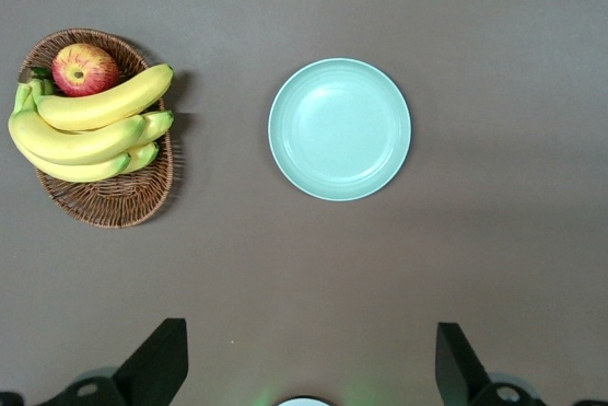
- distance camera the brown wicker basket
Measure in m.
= 0.636
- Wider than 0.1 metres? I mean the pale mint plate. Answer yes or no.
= Yes
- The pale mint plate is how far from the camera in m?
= 0.610
